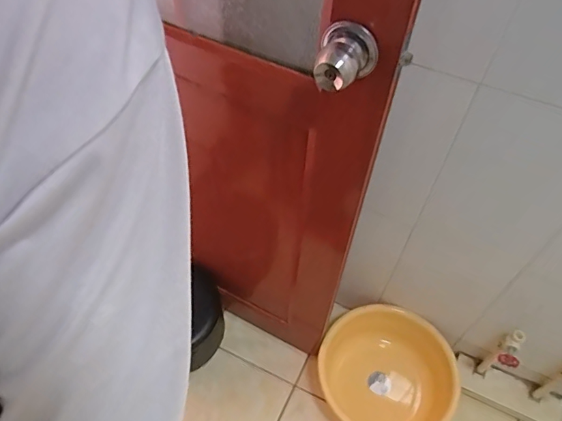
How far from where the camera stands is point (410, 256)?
4.120ft

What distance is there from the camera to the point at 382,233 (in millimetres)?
1254

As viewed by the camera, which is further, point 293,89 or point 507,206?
point 507,206

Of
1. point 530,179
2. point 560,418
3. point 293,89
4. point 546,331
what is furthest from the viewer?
point 560,418

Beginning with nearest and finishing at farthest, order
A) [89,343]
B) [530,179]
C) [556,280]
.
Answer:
[89,343], [530,179], [556,280]

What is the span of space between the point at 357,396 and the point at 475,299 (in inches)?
18.22

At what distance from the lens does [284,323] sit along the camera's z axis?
1.357 meters

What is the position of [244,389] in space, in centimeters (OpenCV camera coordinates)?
(-10.9, 53.6, 134.5)

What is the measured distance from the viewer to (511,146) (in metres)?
0.871

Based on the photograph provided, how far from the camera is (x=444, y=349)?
50.93 inches

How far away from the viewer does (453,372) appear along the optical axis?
126.8 cm

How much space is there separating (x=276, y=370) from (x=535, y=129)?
959 millimetres

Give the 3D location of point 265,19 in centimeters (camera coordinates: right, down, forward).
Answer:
(-4.4, -53.5, 131.1)

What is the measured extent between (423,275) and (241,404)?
647mm

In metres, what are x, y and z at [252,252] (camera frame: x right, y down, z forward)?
(-0.073, 0.105, 1.147)

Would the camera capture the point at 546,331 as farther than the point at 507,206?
Yes

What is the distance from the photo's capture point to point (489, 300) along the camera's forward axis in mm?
1191

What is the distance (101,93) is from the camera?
0.146 meters

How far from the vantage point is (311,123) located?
0.743 m

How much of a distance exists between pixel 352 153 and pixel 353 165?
0.102ft

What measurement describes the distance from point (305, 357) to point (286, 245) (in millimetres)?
493

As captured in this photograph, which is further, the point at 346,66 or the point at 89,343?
the point at 346,66
